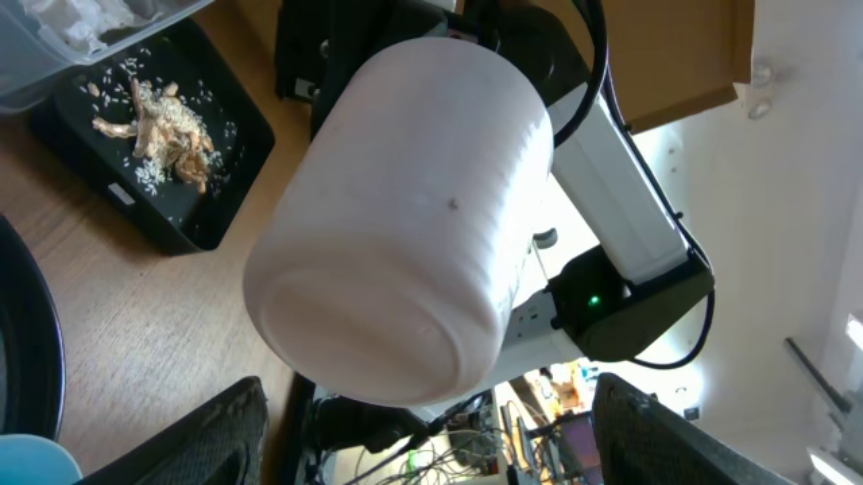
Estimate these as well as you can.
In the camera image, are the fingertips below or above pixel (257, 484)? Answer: Above.
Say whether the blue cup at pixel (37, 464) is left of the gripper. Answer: Yes.
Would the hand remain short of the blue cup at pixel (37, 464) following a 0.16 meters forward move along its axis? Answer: No.
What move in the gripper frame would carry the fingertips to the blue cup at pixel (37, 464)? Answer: Left by 0.209 meters, then down by 0.135 meters, then forward by 0.084 meters.
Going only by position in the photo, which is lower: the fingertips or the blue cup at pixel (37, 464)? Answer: The blue cup at pixel (37, 464).
